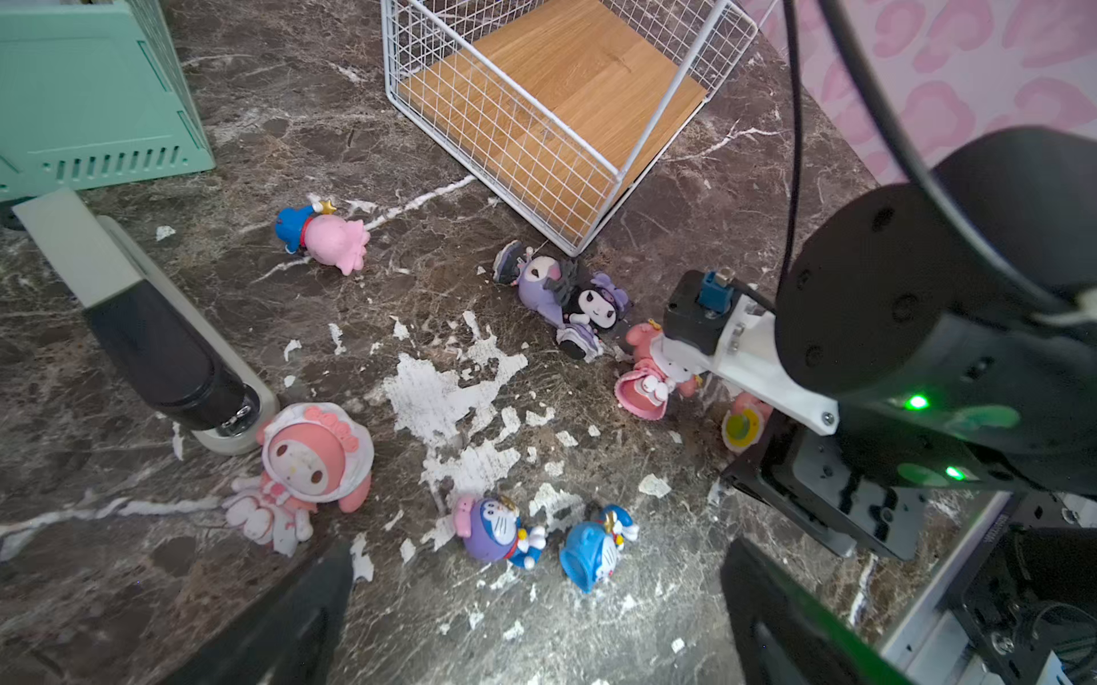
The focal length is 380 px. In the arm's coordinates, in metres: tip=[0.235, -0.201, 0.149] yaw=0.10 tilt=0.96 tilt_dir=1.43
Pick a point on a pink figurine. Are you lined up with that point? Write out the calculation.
Pink figurine: pixel (333, 238)
Spot straight below the gripper: (457, 549)
Gap right in the picture: about -0.091 m
Gap up in the picture: about 0.158 m
Picture right, in the arm's axes = (cos(yaw), sin(yaw)) = (cos(0.10), sin(0.10)) = (0.995, 0.100)
Picture up, in the arm's axes = (-sin(yaw), cos(yaw)) = (-0.100, 0.995)
Move = gap right * picture right + gap up * picture up = -0.091 * (0.995, 0.100) + 0.158 * (-0.100, 0.995) = (-0.106, 0.148) m
Goal = tip + move = (0.235, -0.201) + (-0.106, 0.148) = (0.129, -0.053) m
Distance to move = sqrt((-0.106)^2 + 0.148^2) = 0.182 m
Lined up (within 0.02 m)? 0.182 >= 0.02, so no
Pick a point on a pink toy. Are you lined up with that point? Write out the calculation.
Pink toy: pixel (317, 448)
Spot straight below the gripper: (457, 549)
Gap right in the picture: about -0.072 m
Gap up in the picture: about 0.040 m
Picture right, in the arm's axes = (cos(yaw), sin(yaw)) = (cos(0.10), sin(0.10)) = (0.995, 0.100)
Picture up, in the arm's axes = (-sin(yaw), cos(yaw)) = (-0.100, 0.995)
Move = gap right * picture right + gap up * picture up = -0.072 * (0.995, 0.100) + 0.040 * (-0.100, 0.995) = (-0.076, 0.033) m
Goal = tip + move = (0.235, -0.201) + (-0.076, 0.033) = (0.159, -0.168) m
Distance to move = sqrt((-0.076)^2 + 0.033^2) = 0.083 m
Lined up (within 0.02 m)? 0.083 >= 0.02, so no
